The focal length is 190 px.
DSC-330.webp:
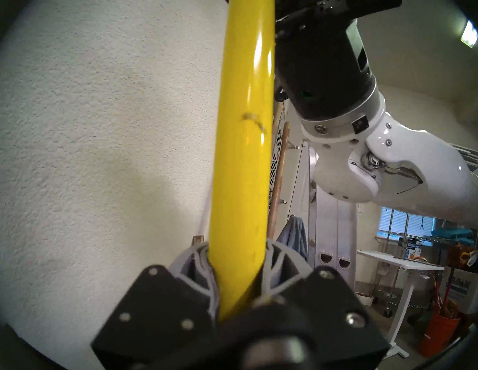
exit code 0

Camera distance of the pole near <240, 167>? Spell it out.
Three inches.
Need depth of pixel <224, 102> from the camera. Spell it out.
Three inches.
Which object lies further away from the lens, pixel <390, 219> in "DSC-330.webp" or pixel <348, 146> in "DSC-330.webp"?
Pixel <390, 219> in "DSC-330.webp".
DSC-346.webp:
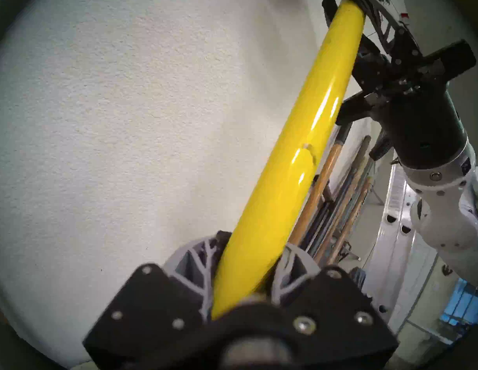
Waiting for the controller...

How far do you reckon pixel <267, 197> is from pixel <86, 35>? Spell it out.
Twelve inches.
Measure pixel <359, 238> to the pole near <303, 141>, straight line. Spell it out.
One hundred sixteen inches.
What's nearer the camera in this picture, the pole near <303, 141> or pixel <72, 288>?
The pole near <303, 141>.
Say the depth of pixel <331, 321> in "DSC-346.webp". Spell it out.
Two inches.
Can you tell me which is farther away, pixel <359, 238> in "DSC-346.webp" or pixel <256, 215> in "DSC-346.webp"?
Pixel <359, 238> in "DSC-346.webp".
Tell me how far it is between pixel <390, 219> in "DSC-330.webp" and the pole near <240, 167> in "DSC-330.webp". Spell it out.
One hundred twenty-four inches.
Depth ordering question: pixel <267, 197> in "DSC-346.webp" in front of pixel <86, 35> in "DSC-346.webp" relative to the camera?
Yes.
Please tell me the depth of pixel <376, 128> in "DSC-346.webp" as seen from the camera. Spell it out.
Forty-four inches.
